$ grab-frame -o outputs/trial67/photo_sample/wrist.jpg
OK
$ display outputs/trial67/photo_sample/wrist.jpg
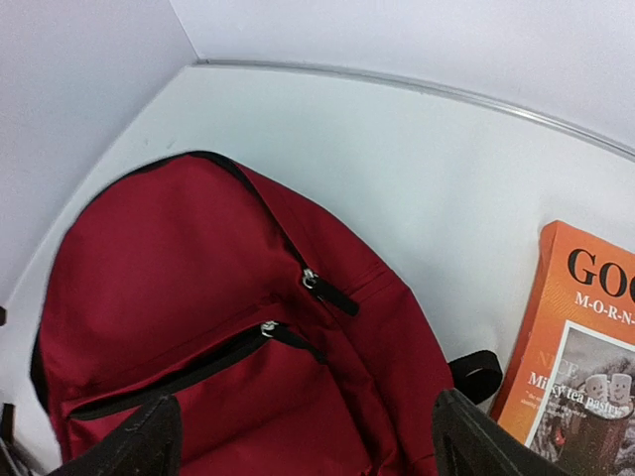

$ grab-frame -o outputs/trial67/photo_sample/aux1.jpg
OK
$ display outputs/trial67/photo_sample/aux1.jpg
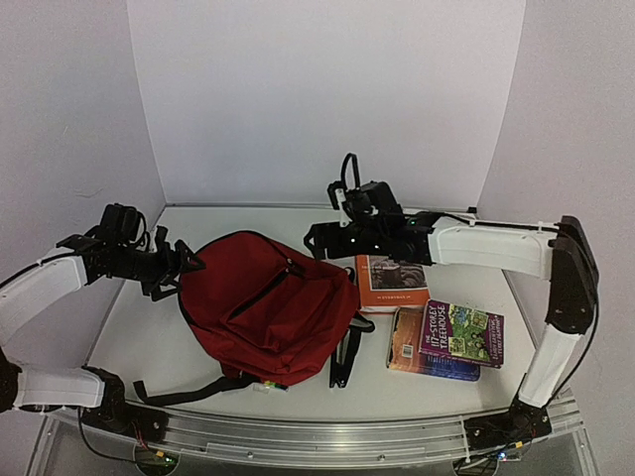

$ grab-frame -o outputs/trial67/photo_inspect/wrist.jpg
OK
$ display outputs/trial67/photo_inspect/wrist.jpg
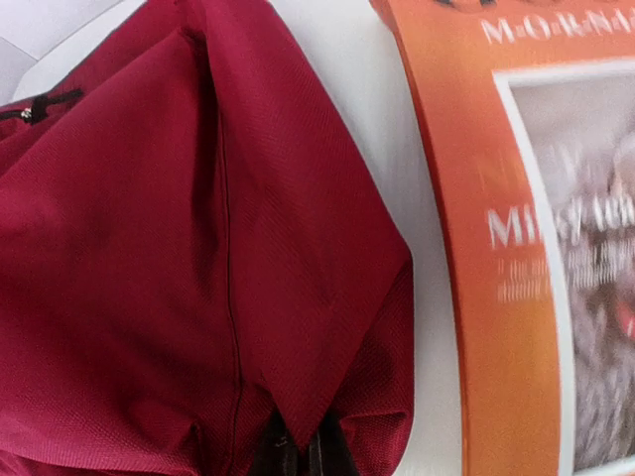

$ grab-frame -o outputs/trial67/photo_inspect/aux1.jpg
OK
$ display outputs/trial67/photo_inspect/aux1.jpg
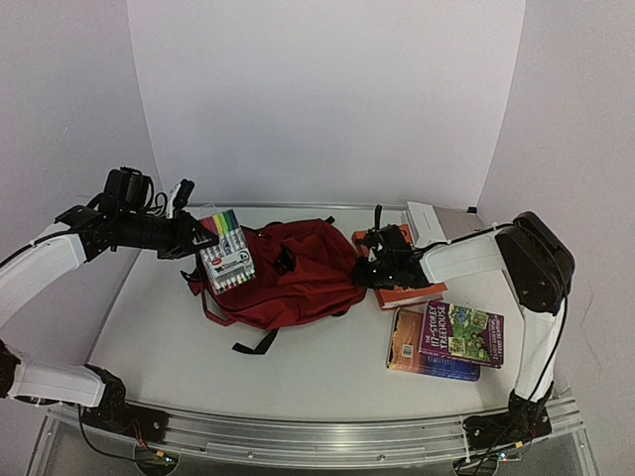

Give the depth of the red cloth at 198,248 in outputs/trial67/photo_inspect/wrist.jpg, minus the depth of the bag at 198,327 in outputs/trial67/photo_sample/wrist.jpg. -131mm
